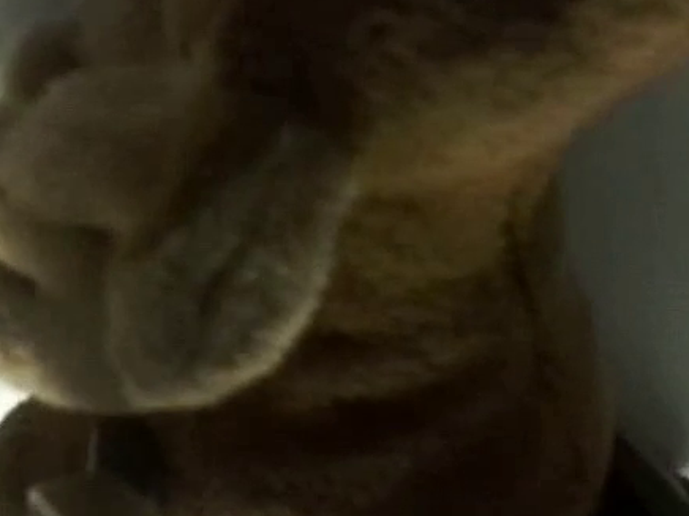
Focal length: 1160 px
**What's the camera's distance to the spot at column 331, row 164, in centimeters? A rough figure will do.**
11

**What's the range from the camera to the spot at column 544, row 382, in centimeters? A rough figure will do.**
14

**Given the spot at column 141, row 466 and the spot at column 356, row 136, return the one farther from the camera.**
spot at column 141, row 466

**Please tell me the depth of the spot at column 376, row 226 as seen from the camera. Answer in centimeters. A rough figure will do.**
12

